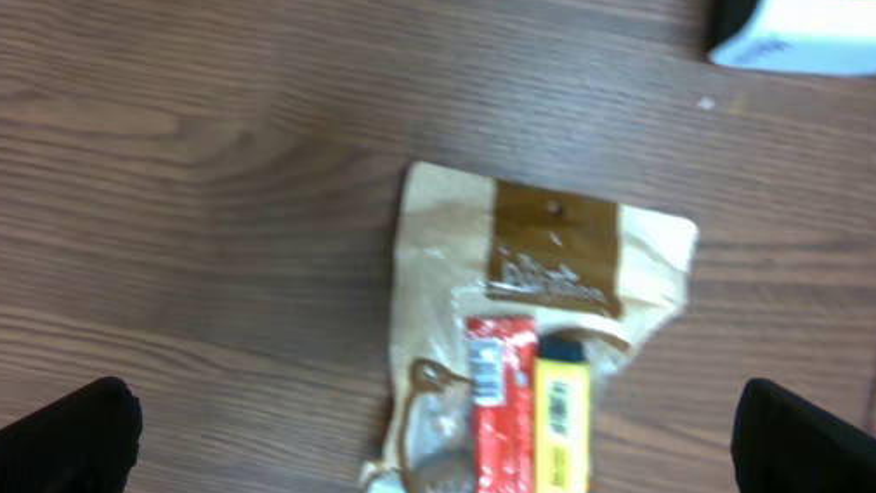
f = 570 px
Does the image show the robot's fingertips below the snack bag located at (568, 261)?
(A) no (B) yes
B
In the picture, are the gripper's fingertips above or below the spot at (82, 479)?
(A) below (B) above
B
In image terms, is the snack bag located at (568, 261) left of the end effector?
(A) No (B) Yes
A
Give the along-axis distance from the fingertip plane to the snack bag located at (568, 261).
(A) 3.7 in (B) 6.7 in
B
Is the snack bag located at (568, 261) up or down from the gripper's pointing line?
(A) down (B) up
A
